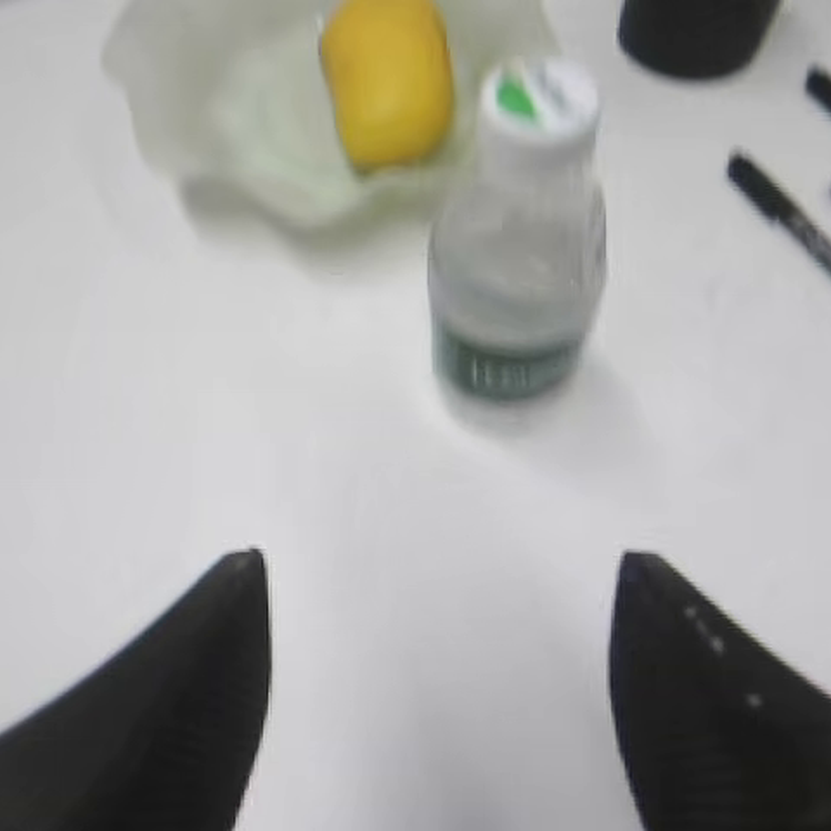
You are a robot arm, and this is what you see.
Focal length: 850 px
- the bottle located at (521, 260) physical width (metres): 0.053
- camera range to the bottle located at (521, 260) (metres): 0.248
